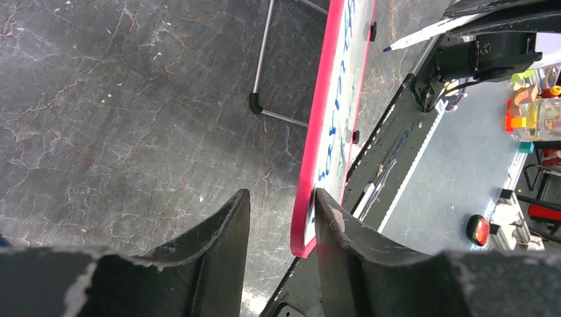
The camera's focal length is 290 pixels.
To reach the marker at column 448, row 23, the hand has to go right.
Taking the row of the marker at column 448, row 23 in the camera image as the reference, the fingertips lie below it.
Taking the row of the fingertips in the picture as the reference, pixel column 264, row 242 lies below it.
